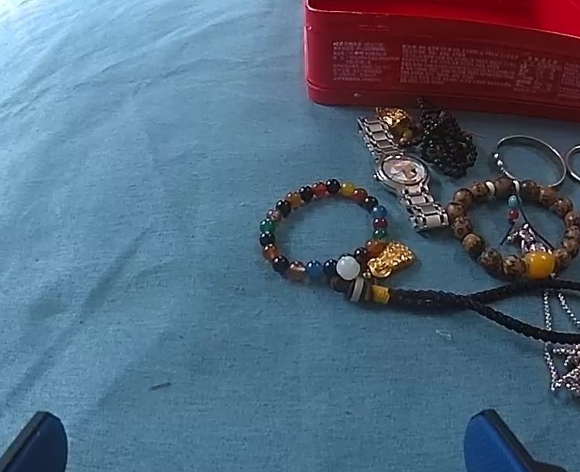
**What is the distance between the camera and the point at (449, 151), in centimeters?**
Around 27.4 centimeters.

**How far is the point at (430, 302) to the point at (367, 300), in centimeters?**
Around 2.9 centimeters.

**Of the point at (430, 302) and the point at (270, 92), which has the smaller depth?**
The point at (430, 302).

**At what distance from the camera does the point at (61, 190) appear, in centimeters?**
Around 27.7 centimeters.

